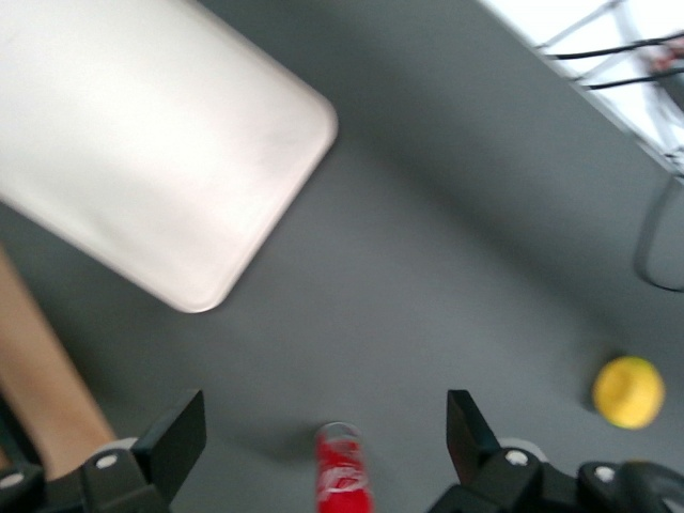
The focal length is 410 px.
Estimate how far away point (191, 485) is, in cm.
49.2
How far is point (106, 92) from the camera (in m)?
0.42
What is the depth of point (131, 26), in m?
0.41
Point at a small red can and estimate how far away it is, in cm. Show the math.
Pixel: (344, 481)
Edge pixels: (316, 467), (364, 467)
Span in the image = 364 - 316 = 48 px
Actual span ≈ 5.1 cm
Distance = focal length * actual span / span in the image = 410 * 5.1 / 48 = 43.6 cm
